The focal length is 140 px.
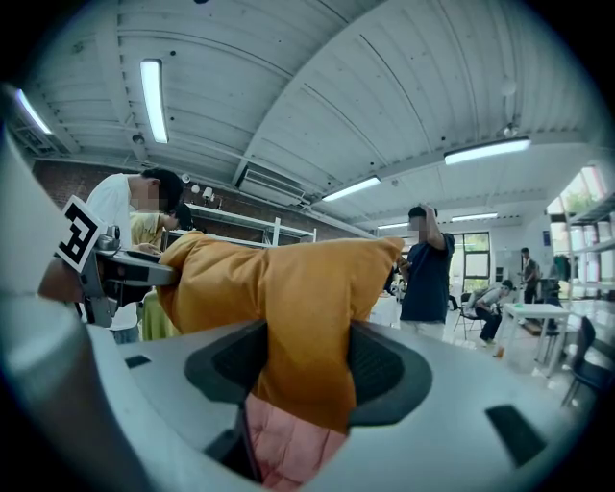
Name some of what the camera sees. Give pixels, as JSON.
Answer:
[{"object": "pink seat", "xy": [284, 447]}, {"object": "orange pillow", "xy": [288, 278]}]

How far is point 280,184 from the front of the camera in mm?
2585

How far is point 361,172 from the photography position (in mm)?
2329

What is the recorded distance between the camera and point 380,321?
4.255 ft

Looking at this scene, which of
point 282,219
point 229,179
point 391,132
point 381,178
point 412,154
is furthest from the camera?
point 282,219

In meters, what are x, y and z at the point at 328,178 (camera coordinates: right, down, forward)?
(0.357, -1.352, 2.638)

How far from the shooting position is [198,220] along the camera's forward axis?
225.9 cm

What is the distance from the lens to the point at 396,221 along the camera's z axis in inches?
154.53

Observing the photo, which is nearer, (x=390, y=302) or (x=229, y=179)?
(x=390, y=302)

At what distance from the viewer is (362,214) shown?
4.213 meters

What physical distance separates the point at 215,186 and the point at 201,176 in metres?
0.340

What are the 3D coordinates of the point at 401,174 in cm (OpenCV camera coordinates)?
(141.4, -114.0, 188.7)

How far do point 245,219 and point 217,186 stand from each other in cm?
96.8

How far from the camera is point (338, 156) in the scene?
6.609ft

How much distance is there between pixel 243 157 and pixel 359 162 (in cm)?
180.2

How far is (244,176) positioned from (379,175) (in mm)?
2283

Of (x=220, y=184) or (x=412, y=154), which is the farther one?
(x=220, y=184)

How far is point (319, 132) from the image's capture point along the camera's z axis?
1596 millimetres
